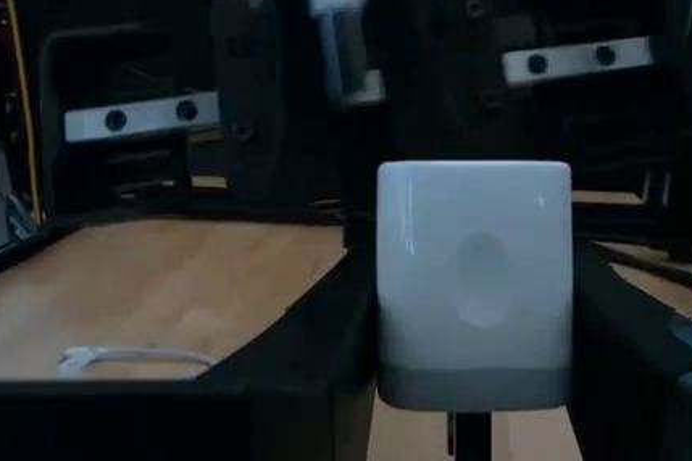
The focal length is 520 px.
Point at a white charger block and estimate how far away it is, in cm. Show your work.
Location: (475, 229)
Edges: (475, 161), (475, 411)
Size in the image = 411 - 161 = 250 px
Physical size ≈ 3.9 cm
Distance from the camera = focal length × physical size / size in the image = 520 × 3.9 / 250 = 8.1 cm
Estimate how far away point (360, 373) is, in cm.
7.6
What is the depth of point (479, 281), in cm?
8.3
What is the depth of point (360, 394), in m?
0.077
